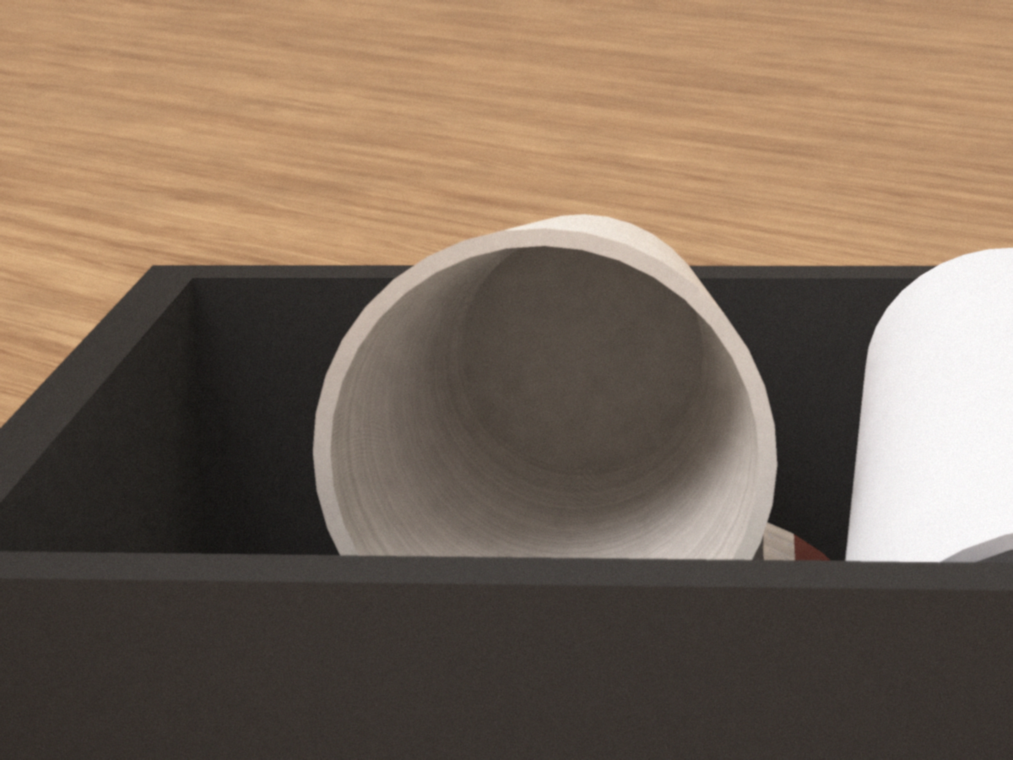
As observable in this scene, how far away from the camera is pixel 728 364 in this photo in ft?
1.51

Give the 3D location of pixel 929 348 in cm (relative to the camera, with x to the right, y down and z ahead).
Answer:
(7.7, -0.6, 46.7)

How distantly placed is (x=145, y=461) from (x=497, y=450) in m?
0.07

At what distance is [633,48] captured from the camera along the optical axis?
1638mm

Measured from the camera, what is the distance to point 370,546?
451 mm

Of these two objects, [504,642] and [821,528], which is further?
[821,528]

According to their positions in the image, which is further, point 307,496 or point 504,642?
point 307,496

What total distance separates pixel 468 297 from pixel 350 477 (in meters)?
0.08

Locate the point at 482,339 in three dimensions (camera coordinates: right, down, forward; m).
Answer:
(-0.005, -0.008, 0.528)

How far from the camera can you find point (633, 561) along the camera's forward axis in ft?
1.28

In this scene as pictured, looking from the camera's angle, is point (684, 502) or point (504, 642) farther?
point (684, 502)

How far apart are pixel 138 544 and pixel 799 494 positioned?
14.9cm

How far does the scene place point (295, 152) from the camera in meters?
1.33

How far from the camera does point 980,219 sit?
3.764ft

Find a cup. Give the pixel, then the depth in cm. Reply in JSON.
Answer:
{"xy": [546, 407], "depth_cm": 53.0}

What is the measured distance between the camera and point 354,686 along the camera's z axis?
39.0cm

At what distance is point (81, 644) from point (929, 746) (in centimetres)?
12.9

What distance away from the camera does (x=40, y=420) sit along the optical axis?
1.536 ft
